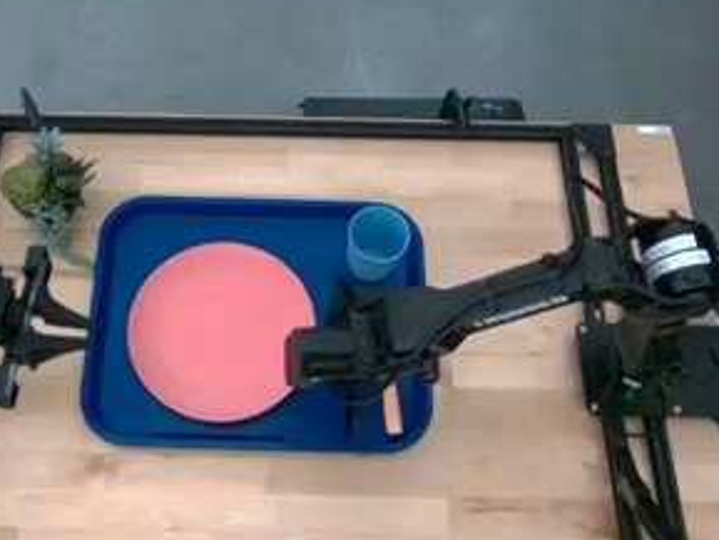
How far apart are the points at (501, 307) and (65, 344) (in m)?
0.46
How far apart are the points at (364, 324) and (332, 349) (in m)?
0.04
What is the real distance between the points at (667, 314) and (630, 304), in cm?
3.7
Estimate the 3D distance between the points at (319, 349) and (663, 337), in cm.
37.0
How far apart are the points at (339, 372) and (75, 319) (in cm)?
29.9
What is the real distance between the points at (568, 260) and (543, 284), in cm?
3.0
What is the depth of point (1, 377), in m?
0.83
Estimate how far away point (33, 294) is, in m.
0.90
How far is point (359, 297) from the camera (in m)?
0.94
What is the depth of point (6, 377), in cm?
82.8
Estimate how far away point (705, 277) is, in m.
0.68
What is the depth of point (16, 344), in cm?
85.6
